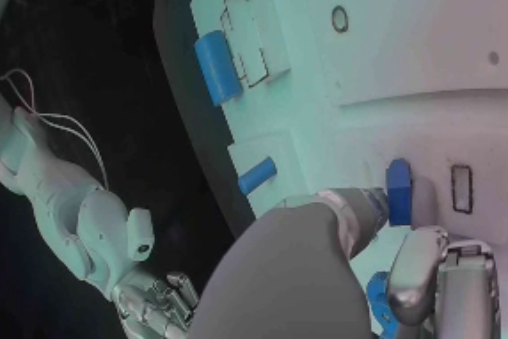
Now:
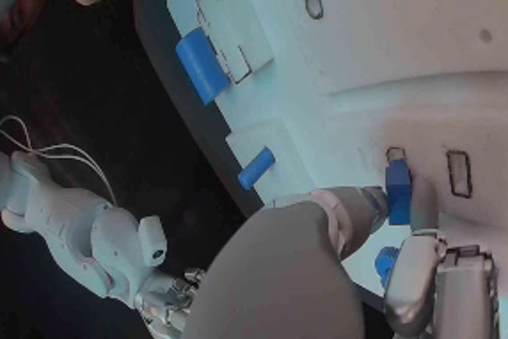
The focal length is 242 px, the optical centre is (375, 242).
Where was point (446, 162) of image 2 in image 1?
[450, 176]
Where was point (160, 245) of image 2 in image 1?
[147, 241]
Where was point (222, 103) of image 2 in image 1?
[230, 112]
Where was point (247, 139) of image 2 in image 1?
[250, 149]
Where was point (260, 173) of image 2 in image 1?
[260, 181]
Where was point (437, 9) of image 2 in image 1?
[453, 32]
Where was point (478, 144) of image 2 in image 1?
[481, 158]
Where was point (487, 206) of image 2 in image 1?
[486, 222]
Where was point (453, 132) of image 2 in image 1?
[458, 146]
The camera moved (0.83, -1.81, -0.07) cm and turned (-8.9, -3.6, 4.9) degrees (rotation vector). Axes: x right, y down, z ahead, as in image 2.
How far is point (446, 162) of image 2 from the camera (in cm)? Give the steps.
In image 1: (450, 176)
Lens distortion: too large to triangulate
Depth ≈ 11.5 cm
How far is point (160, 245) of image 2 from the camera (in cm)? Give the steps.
In image 1: (147, 241)
Lens distortion: too large to triangulate
Depth ≈ 24.8 cm
